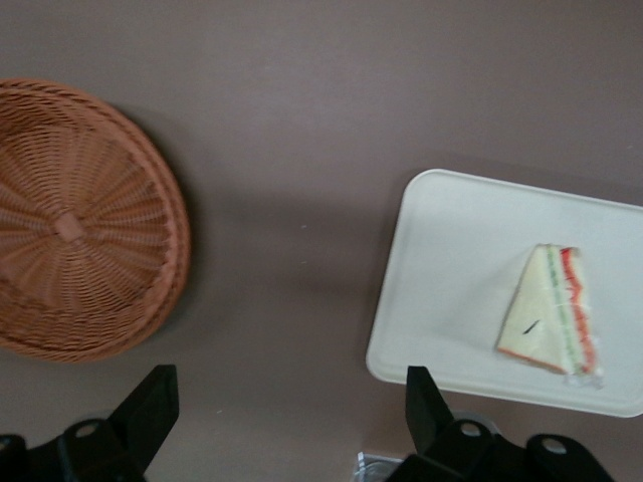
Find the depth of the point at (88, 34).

It's 39.2 centimeters away.

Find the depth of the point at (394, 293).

It's 46.2 centimeters away.

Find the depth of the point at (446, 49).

It's 39.4 centimeters away.

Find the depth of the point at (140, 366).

It's 49.2 centimeters away.

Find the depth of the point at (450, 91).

It's 40.4 centimeters away.

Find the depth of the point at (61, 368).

It's 49.3 centimeters away.

